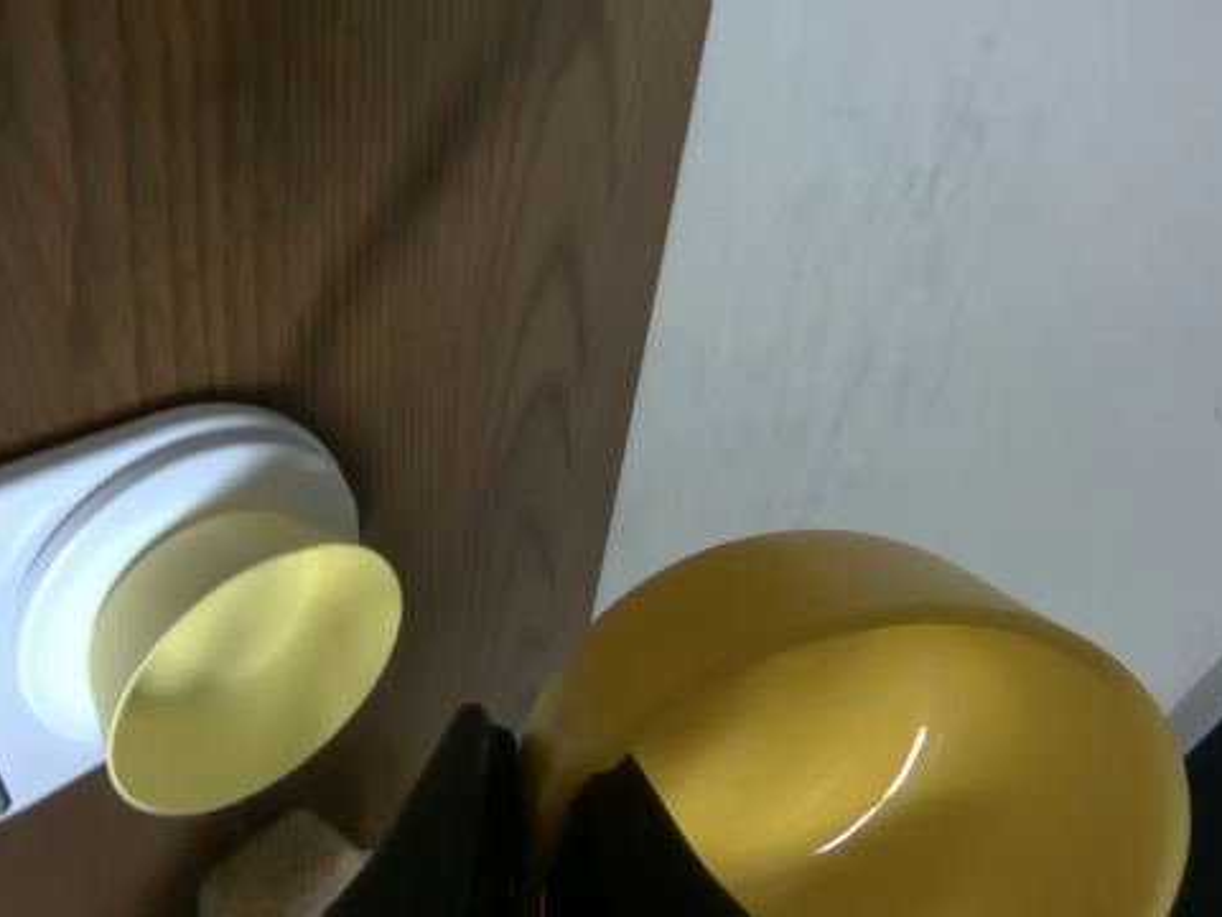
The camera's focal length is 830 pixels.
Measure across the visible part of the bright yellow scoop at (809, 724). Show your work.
Real span ≈ 6.7 cm
Opposite edges: (530, 724), (1164, 724)
Span in the image = 1164 − 530 = 634 px
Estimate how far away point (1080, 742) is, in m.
0.09
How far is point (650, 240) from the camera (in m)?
0.49
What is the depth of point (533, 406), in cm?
49.5
